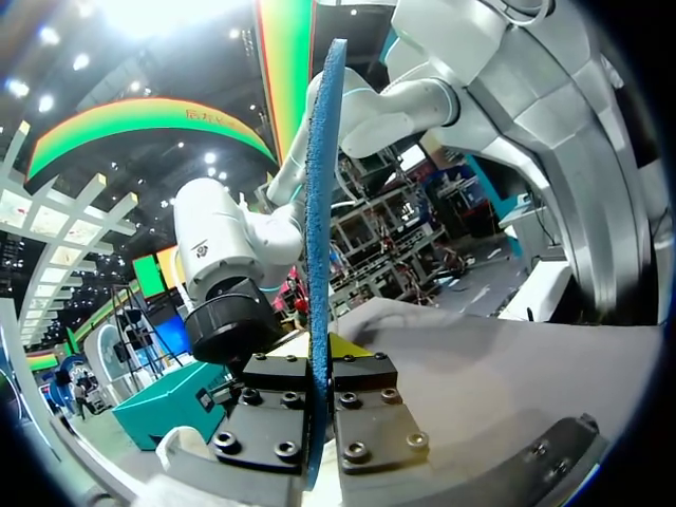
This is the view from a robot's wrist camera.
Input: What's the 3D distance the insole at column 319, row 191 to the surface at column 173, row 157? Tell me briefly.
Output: Looks like 6.00 meters.
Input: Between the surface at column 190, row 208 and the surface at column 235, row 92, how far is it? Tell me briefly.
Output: About 5.11 meters, straight-line.
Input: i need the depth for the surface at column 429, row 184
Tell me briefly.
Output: Depth: 4.70 meters.
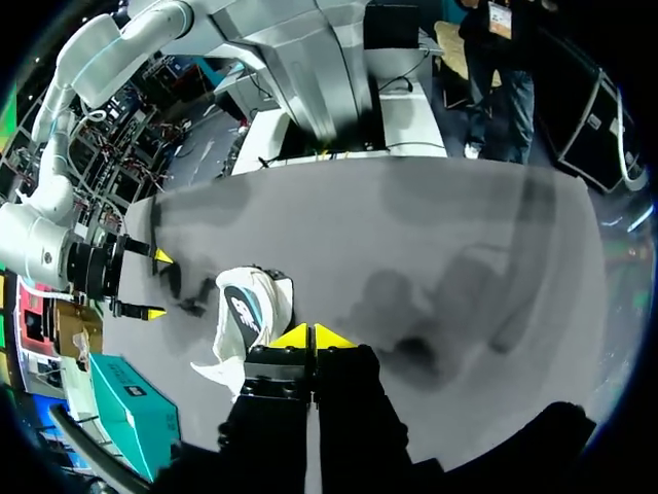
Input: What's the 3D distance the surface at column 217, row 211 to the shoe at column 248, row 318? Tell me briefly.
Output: Looks like 0.30 meters.
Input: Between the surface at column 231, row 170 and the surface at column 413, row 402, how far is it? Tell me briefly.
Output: About 1.50 meters, straight-line.
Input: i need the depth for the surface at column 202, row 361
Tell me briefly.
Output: Depth: 0.36 meters.
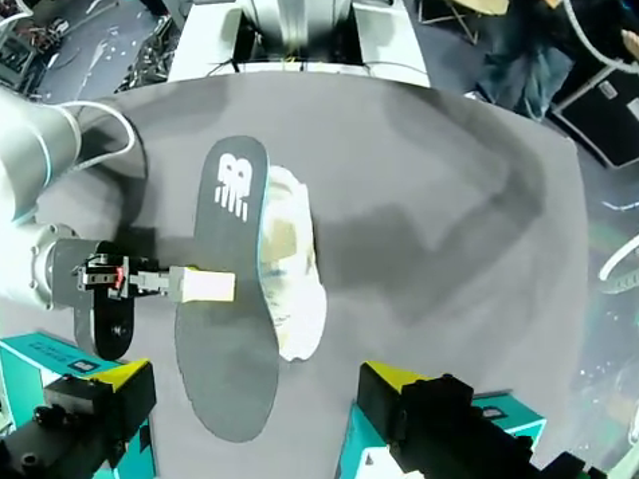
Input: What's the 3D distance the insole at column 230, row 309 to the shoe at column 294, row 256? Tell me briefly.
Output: Looks like 0.11 meters.
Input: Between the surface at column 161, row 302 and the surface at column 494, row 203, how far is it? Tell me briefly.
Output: About 0.67 meters, straight-line.
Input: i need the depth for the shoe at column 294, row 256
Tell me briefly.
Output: Depth: 0.30 meters.
